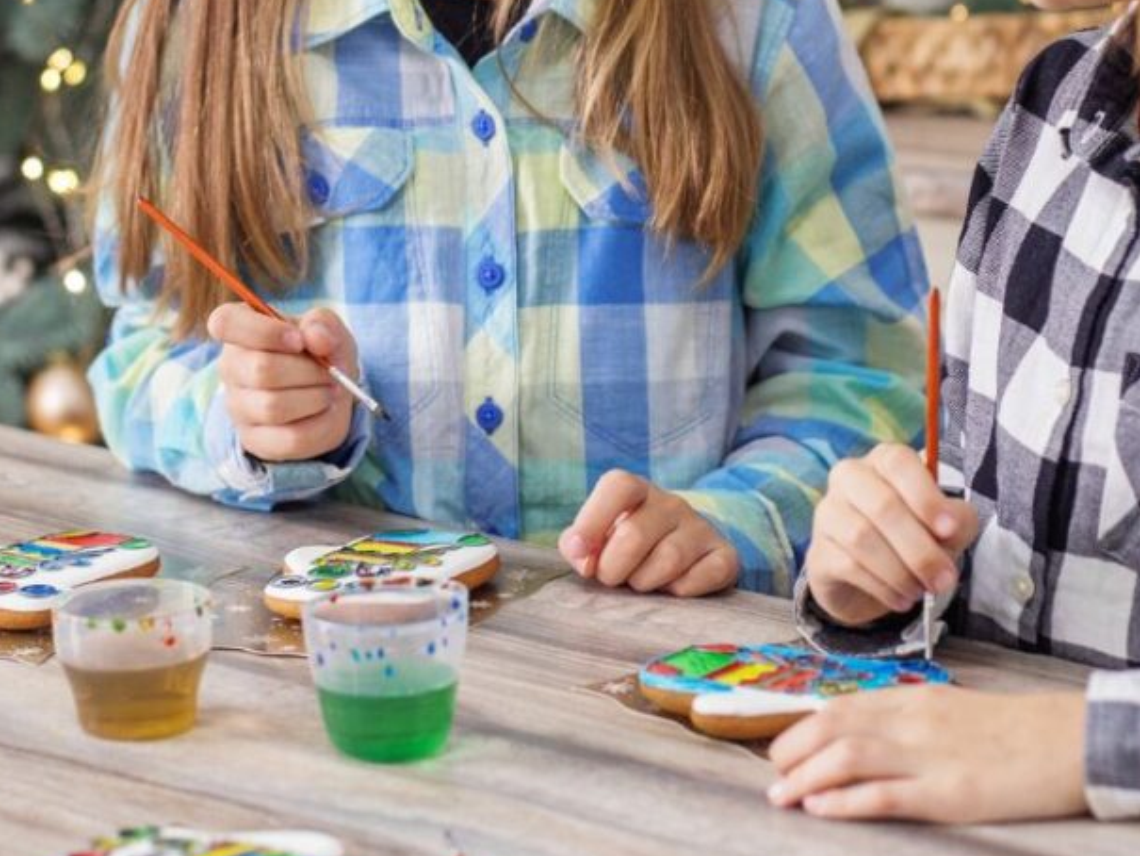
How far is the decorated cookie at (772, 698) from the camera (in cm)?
124.6
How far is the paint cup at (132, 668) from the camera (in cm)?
120.3
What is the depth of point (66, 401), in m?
3.07
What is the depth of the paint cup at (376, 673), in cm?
117.7
